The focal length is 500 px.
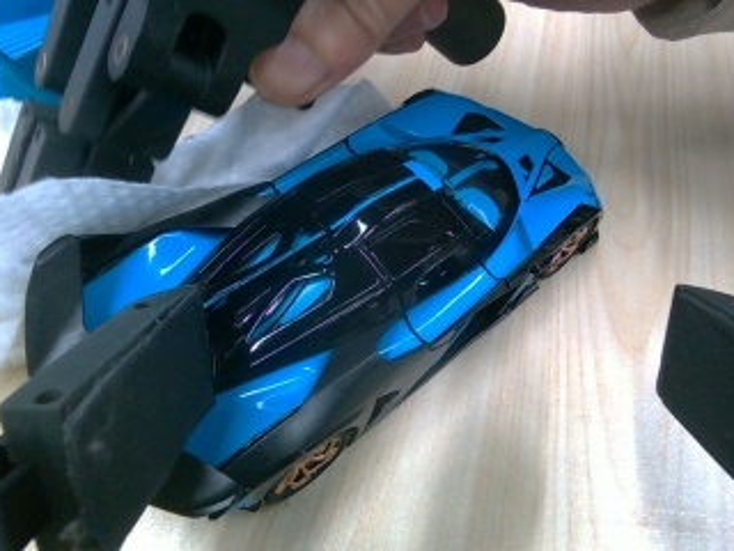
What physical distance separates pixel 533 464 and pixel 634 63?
0.187 metres

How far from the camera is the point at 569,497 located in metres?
0.112

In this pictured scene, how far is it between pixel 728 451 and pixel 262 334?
8.2 cm

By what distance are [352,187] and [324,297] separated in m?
0.030

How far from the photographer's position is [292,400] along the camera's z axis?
0.095 meters

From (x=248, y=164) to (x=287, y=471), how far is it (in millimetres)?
80

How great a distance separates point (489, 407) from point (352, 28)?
91mm

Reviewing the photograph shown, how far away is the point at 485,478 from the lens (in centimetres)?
11.3

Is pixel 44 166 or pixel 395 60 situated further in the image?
pixel 395 60

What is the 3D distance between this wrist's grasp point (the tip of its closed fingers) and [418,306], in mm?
5

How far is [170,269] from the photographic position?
10.6cm

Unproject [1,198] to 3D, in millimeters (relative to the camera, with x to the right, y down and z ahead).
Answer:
(-68, -14, 95)

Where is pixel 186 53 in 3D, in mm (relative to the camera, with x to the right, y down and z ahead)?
(-31, -39, 87)

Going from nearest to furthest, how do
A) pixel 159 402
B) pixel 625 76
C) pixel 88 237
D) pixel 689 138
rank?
pixel 159 402 < pixel 88 237 < pixel 689 138 < pixel 625 76

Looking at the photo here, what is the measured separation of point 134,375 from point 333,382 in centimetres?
4.3

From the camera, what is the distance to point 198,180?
0.130 metres

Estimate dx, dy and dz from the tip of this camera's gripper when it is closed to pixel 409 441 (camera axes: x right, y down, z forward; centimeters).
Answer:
(-0.4, 3.2, 0.5)

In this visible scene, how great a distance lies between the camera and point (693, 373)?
8.1 cm

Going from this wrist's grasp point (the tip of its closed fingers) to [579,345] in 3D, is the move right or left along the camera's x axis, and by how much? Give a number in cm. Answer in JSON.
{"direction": "right", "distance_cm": 4.4}

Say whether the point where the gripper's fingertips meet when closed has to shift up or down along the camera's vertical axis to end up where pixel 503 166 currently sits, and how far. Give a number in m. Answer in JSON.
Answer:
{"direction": "up", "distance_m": 0.038}

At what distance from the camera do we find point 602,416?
12.3 cm

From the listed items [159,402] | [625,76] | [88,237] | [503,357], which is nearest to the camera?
[159,402]

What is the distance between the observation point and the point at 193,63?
0.288ft

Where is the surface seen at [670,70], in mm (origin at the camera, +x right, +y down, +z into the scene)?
(134, -90, 212)

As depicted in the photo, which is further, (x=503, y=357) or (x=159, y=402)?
(x=503, y=357)

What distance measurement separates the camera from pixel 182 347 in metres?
0.073

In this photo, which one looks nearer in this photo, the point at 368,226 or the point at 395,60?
the point at 368,226
